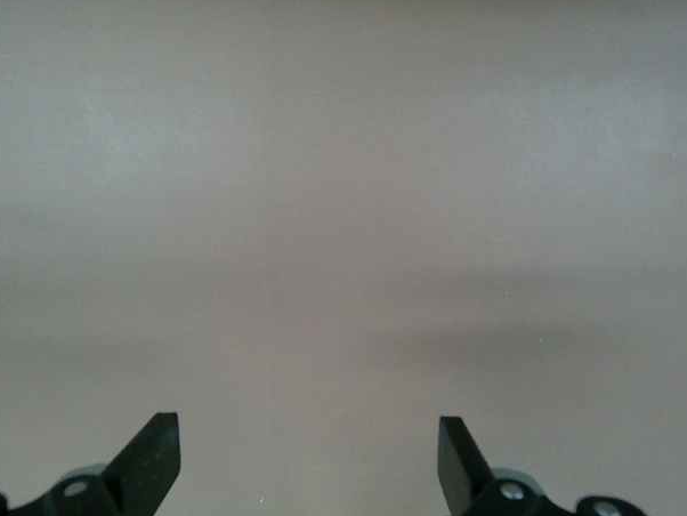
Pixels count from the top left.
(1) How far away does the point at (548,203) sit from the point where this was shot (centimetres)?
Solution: Roughly 54.5 cm from the viewpoint.
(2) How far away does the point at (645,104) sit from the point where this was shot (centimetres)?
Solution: Roughly 53.2 cm from the viewpoint.
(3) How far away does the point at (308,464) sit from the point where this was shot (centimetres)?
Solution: Roughly 58.3 cm from the viewpoint.
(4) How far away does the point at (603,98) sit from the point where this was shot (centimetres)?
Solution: Roughly 52.8 cm from the viewpoint.
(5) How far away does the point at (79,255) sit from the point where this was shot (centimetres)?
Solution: Roughly 52.5 cm from the viewpoint.
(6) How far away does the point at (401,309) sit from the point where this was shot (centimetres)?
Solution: Roughly 55.6 cm from the viewpoint.
